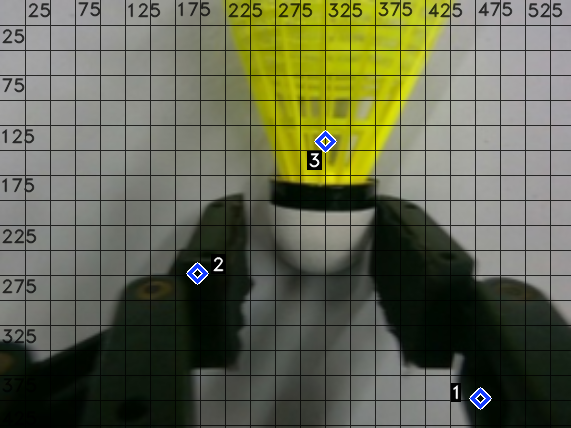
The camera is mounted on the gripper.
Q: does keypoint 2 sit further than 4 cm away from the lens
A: yep
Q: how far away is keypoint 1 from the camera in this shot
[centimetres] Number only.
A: 6.3
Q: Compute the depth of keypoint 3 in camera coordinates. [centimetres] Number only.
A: 8.0
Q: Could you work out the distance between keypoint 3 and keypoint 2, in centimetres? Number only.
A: 3.7
